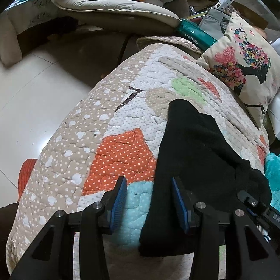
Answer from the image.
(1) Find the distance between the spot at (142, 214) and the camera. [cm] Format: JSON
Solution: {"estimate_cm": 13.3}
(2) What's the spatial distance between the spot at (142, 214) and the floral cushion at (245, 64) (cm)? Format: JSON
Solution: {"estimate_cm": 53.7}
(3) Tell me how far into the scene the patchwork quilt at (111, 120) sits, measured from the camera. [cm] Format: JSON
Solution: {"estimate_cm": 17.9}
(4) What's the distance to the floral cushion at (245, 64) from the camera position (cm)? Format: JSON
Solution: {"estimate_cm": 29.9}
